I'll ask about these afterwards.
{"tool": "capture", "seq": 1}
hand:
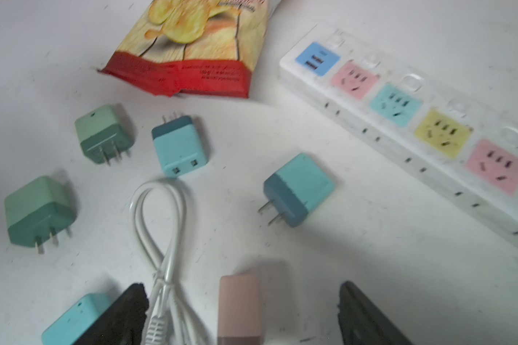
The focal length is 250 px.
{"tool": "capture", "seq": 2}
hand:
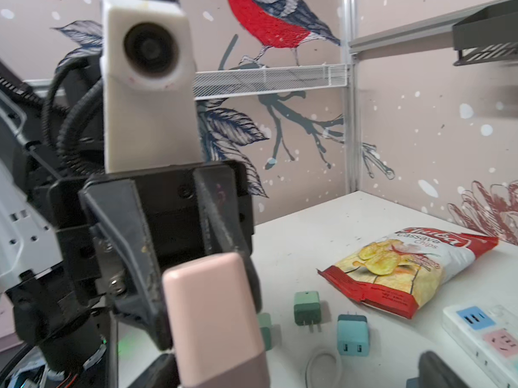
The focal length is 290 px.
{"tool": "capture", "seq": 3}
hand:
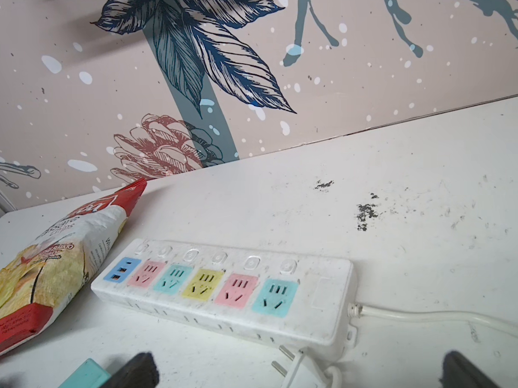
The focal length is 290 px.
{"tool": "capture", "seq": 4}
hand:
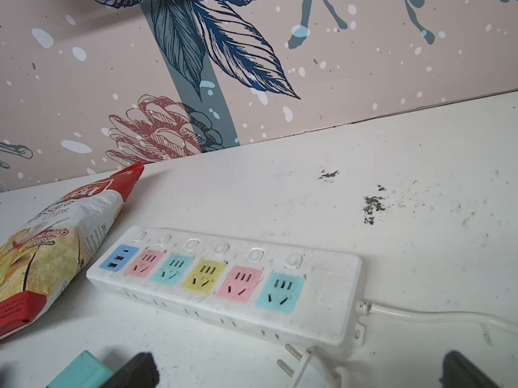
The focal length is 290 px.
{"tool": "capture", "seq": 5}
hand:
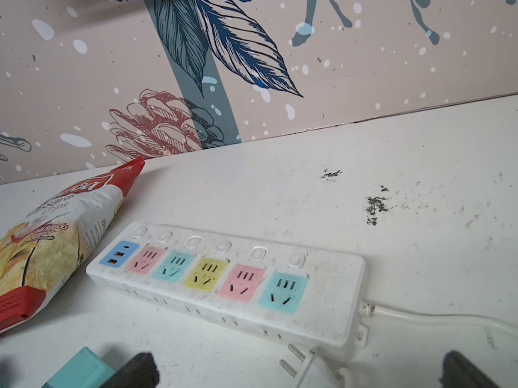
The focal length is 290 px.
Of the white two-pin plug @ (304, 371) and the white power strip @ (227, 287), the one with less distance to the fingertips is the white two-pin plug.
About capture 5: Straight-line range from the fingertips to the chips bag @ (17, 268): thirty-six centimetres.
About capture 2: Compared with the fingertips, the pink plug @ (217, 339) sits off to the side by two centimetres left.
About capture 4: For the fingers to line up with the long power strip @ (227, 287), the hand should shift six centimetres left.
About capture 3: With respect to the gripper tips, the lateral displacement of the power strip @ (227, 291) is six centimetres left.
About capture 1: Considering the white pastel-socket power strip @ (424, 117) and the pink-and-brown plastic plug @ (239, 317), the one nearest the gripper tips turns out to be the pink-and-brown plastic plug.
